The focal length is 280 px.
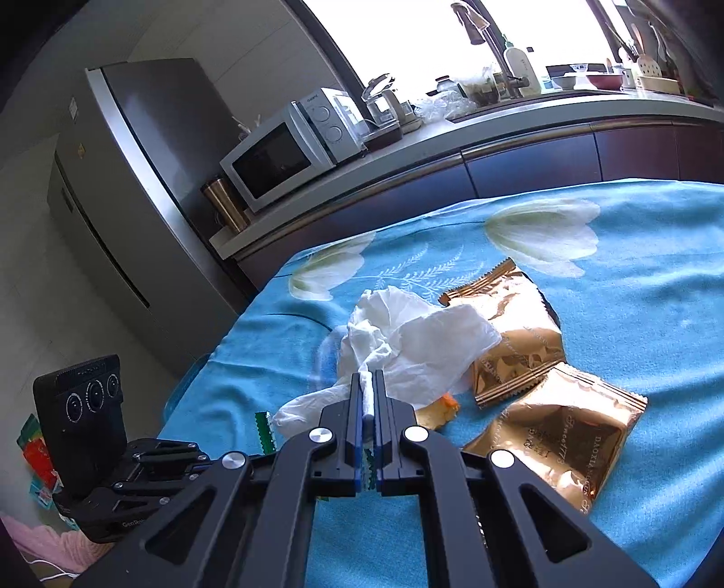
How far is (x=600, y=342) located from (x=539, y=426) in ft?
0.25

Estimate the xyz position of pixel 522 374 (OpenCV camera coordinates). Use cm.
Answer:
(9.3, 3.6, 14.2)

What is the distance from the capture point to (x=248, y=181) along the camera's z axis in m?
0.82

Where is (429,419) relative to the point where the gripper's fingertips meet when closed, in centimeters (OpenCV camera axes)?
(3.6, 2.4, 1.9)

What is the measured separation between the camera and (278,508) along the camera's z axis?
0.05 m

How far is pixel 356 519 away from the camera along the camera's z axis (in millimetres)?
130

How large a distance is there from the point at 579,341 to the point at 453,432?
101 millimetres

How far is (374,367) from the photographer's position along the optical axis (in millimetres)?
131

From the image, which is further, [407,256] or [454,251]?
[407,256]

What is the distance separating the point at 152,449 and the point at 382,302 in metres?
0.21

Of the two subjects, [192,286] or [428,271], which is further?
[192,286]

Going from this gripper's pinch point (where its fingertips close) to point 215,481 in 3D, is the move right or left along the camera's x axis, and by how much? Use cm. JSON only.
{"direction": "left", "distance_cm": 4.0}

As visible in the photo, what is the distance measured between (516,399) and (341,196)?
23.53 inches

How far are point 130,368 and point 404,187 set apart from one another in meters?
1.59

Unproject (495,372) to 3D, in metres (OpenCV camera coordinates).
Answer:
(0.078, 0.034, 0.149)

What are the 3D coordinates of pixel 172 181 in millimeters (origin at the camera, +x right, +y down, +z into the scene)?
(-609, -421, 656)

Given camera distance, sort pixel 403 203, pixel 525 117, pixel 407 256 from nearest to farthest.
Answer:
1. pixel 407 256
2. pixel 525 117
3. pixel 403 203

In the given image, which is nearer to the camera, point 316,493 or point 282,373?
point 316,493

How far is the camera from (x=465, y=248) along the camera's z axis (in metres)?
0.28

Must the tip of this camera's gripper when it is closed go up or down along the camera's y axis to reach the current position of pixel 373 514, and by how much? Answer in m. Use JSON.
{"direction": "down", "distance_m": 0.078}

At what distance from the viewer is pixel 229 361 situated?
1.139 feet

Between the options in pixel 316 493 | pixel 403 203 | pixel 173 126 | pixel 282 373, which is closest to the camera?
pixel 316 493

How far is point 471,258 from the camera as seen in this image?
25.9 cm

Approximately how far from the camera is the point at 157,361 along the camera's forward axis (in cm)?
127.3

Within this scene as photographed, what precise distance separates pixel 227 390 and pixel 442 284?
0.881 feet

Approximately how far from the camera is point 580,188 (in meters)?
0.22

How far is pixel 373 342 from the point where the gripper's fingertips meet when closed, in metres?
0.03
